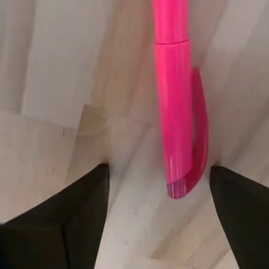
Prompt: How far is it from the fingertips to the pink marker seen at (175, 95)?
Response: About 0.047 m

